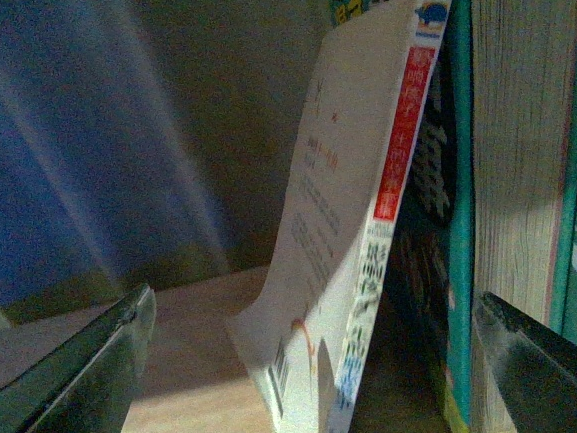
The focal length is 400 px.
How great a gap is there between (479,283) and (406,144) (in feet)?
0.225

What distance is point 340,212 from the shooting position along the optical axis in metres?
0.146

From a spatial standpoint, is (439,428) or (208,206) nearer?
(439,428)

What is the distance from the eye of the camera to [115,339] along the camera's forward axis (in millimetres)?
79

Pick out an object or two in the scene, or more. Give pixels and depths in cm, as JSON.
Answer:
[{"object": "teal-edged book", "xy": [459, 224], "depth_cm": 13.4}, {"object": "white book", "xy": [334, 273], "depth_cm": 14.8}]

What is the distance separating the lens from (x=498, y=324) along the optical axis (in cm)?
9.4

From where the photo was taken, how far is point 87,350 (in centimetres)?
7.3

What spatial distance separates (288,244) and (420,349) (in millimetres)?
96

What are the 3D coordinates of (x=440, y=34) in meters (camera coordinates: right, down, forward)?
(0.036, -0.044, 0.096)

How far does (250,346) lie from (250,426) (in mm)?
61

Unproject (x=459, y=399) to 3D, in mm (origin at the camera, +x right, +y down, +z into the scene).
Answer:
(77, 82, 179)

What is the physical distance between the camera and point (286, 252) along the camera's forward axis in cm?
23.7

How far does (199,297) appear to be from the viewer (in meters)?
0.362

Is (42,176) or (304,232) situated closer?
(304,232)

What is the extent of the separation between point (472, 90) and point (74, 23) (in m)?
0.390

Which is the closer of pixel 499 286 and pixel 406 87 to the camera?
pixel 406 87

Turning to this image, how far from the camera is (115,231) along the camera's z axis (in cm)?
47.0

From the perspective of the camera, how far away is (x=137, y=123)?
416 mm
